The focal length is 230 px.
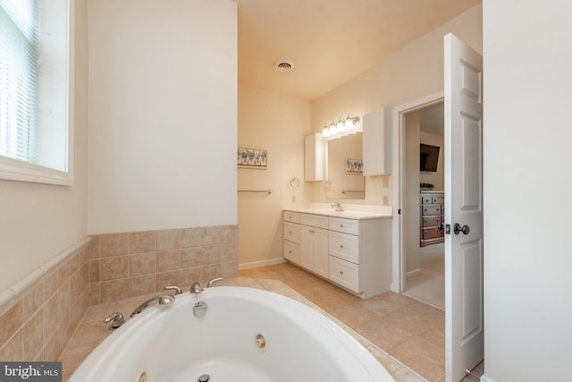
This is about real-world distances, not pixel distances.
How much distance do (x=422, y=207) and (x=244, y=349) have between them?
15.1 ft

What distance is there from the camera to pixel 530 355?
1.06 m

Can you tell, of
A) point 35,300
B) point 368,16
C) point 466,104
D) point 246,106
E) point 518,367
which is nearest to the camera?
point 35,300

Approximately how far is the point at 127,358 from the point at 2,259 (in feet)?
1.81

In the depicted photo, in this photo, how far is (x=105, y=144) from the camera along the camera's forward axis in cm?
138

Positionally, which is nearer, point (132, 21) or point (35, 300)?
point (35, 300)

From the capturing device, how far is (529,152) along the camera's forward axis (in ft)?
3.53

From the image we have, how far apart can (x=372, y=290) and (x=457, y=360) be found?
1120 millimetres

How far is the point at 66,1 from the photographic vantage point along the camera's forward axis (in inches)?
39.8

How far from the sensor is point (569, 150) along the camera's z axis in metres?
0.97

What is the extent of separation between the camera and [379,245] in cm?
245

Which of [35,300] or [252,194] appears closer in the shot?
[35,300]

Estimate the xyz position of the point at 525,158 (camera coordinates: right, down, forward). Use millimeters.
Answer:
(1153, -155, 1085)

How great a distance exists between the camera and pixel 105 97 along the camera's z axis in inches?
54.5

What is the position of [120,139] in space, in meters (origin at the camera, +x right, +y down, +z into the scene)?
(-1.04, -0.32, 1.41)

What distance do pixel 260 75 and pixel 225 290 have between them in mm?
2744

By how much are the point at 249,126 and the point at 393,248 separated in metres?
2.47

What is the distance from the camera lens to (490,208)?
120 cm

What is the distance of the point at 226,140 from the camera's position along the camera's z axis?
1.72 meters

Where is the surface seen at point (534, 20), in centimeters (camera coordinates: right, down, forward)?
(118, -81, 107)

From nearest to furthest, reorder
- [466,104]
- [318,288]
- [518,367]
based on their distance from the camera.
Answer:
1. [518,367]
2. [466,104]
3. [318,288]

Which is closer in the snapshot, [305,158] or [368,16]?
[368,16]

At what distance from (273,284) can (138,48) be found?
5.90 ft
